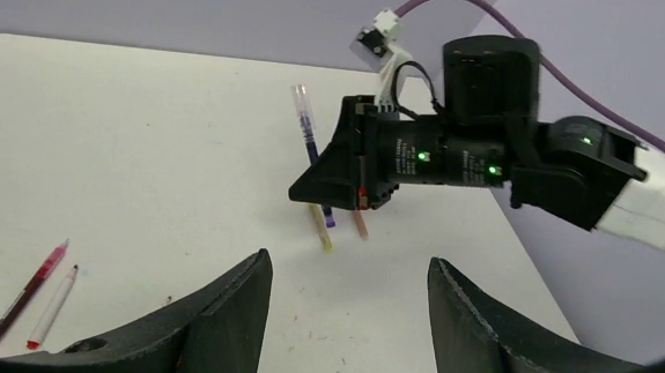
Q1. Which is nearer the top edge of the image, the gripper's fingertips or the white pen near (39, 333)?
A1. The gripper's fingertips are nearer the top of the image than the white pen near (39, 333).

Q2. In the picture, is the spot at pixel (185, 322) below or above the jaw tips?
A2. The spot at pixel (185, 322) appears below the jaw tips in the picture.

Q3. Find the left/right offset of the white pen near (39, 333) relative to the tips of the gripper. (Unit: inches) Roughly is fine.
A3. Estimate: 12 in to the left.

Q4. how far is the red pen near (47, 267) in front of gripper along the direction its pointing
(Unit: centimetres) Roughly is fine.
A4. About 15 cm along the axis.

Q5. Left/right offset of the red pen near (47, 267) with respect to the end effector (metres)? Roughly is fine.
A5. Around 0.31 m to the left.

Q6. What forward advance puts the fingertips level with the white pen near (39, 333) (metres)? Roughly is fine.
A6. Roughly 0.09 m ahead of the tips.

